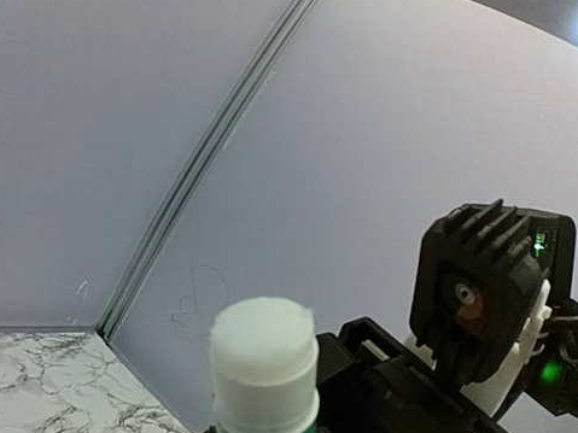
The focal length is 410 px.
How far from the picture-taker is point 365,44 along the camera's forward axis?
0.718 m

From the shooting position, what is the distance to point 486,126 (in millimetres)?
606

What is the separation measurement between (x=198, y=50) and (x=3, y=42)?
1.116 feet

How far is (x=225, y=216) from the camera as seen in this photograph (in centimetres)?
75.2

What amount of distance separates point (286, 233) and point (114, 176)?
1.020ft

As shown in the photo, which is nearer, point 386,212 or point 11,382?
point 11,382

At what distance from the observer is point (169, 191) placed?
77.6 centimetres

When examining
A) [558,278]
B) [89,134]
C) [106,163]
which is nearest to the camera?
[558,278]

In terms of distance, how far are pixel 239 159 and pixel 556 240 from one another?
2.087 feet

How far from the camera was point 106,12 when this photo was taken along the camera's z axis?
480 mm

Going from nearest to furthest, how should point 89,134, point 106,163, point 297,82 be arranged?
point 89,134
point 106,163
point 297,82

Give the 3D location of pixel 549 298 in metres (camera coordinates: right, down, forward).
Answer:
(0.144, 0.043, 0.191)

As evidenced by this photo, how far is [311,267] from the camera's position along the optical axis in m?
0.670

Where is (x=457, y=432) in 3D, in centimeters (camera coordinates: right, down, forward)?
(6.4, 7.9, 12.8)

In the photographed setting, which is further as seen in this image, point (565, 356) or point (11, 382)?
point (11, 382)

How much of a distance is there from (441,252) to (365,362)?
0.074 meters

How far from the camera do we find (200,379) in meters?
0.700

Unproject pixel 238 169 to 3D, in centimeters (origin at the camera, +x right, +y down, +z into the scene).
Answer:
(-9.5, -8.9, 76.2)

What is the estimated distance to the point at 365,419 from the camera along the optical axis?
0.148 meters

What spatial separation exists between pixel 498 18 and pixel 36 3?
2.431 ft

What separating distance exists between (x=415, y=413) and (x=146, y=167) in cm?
65.7

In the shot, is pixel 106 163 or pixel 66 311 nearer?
pixel 106 163

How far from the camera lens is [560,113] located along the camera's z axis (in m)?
0.561
